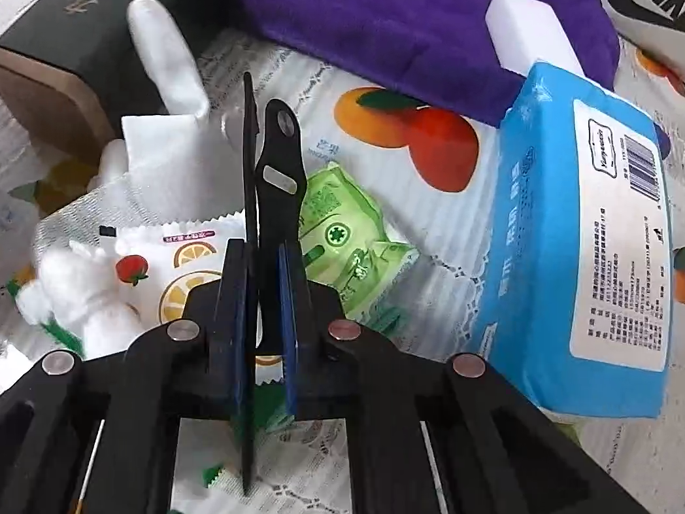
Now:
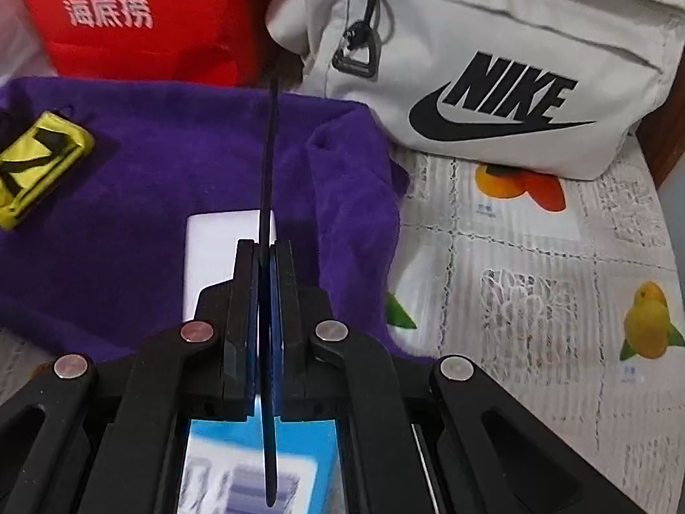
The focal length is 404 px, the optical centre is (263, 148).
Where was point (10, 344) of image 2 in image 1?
[301, 70]
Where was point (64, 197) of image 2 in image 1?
out of view
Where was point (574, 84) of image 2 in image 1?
out of view
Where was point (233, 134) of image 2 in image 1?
out of view
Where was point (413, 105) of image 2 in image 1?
out of view
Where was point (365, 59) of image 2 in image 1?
out of view
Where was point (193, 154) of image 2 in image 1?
out of view
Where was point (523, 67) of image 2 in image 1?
out of view
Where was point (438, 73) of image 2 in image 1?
out of view
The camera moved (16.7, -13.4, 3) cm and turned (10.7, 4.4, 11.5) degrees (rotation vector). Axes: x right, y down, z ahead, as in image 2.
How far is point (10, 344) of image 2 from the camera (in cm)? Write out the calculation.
In image 1: (301, 70)
Lens distortion: too large to triangulate
Estimated depth ~ 20.6 cm
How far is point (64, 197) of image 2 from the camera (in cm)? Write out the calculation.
In image 1: out of view, so can't triangulate
Estimated depth ~ 28.5 cm
